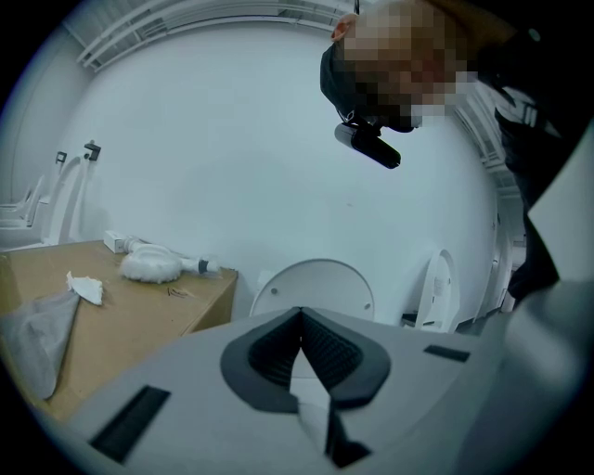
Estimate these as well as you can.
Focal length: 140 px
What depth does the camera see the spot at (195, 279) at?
Measured from the camera, the spot at (195, 279) is 375 mm away.
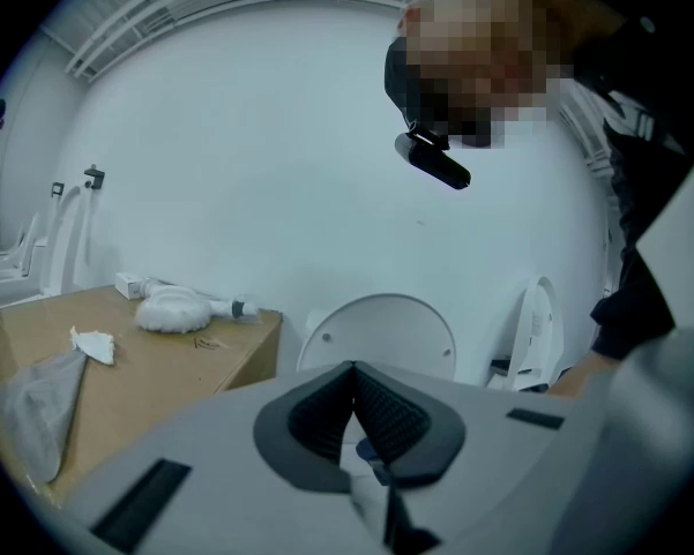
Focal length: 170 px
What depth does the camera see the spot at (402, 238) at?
Measured from the camera, the spot at (402, 238) is 541 mm away.
